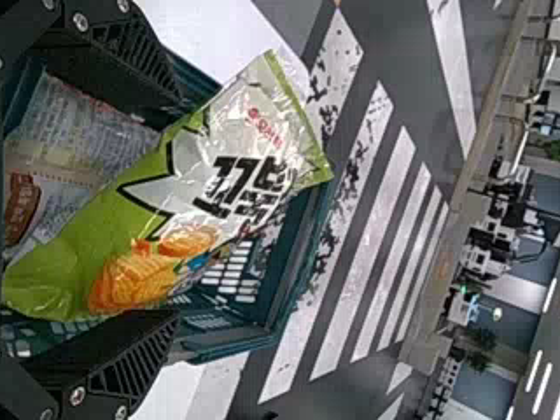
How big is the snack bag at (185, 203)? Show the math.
Actual size ≈ 21.9 cm
Endpoints: (43, 317), (302, 111)
Size in pixels = √((302 − 43)² + (317 − 111)²) = 331 px
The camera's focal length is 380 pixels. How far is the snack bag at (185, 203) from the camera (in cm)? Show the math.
Distance from the camera = focal length × actual size / size in pixels = 380 × 21.9 / 331 = 25.1 cm
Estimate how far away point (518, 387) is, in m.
11.980
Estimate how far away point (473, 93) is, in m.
5.215
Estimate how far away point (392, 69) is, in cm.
268.8
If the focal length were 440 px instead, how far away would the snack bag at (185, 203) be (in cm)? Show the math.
Distance from the camera = focal length × actual size / size in pixels = 440 × 21.9 / 331 = 29.1 cm
